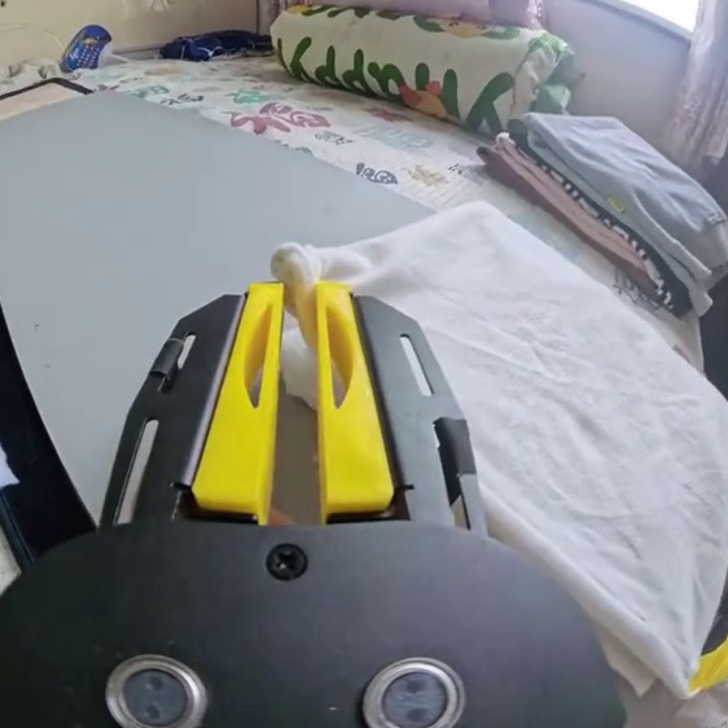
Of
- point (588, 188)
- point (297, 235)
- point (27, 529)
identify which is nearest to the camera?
point (27, 529)

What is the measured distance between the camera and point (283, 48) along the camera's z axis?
1.455 metres

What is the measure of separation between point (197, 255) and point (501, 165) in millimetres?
878

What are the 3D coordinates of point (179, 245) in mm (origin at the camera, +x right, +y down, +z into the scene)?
(-283, -175, 488)

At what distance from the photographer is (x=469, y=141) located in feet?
3.829

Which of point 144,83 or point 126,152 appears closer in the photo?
point 126,152

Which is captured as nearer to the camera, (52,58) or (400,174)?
(400,174)

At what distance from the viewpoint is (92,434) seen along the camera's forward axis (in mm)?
296

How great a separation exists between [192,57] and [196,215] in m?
2.390

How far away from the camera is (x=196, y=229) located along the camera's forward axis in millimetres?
518

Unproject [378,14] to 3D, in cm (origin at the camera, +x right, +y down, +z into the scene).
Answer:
(15.5, -161.6, 120.5)

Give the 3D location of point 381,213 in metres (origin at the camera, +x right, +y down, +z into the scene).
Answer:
(0.039, -0.282, 0.653)

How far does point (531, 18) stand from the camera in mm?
1030

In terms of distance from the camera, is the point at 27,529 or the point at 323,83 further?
the point at 323,83

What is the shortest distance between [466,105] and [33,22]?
2.965m

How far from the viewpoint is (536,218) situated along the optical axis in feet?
2.712

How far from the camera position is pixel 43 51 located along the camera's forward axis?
1.197 metres

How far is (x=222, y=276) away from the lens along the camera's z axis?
46.6 cm

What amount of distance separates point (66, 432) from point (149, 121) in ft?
3.580

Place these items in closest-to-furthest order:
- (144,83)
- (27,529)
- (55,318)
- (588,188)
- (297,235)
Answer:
(27,529), (55,318), (297,235), (588,188), (144,83)

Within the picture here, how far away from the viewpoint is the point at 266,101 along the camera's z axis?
1.128 metres

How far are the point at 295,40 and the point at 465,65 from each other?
99.1cm

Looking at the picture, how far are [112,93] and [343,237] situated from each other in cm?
155.9
